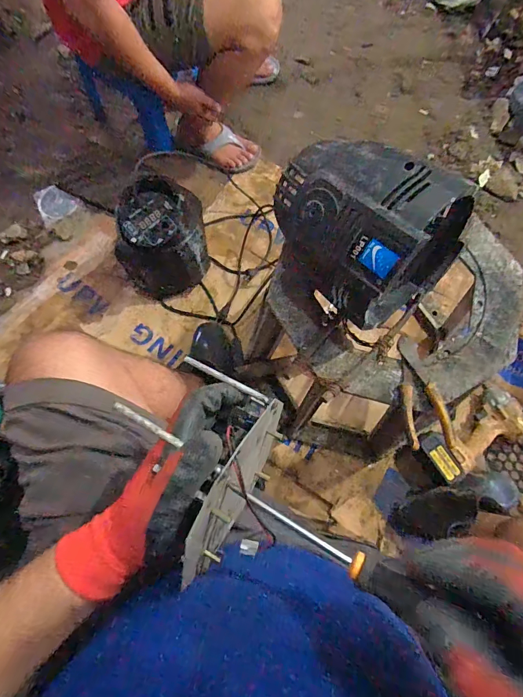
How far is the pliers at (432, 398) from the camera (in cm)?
53.4
